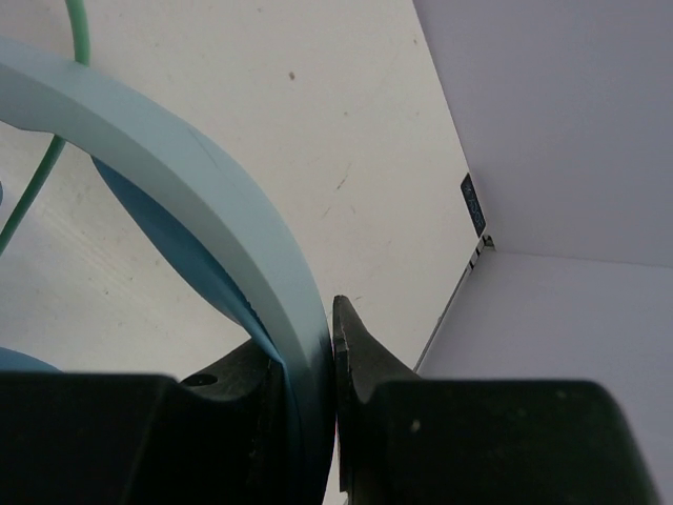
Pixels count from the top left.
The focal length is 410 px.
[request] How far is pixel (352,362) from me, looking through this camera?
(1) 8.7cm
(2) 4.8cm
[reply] (1)
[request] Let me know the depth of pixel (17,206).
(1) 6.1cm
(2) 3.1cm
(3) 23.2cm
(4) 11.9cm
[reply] (3)
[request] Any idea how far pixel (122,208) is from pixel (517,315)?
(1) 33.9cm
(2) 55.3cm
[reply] (2)
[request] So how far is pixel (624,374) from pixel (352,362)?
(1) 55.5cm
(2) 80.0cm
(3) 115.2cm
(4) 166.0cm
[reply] (1)
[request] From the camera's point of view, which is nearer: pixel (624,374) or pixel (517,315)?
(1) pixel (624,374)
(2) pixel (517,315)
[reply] (1)
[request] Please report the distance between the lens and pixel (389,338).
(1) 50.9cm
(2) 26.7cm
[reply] (1)
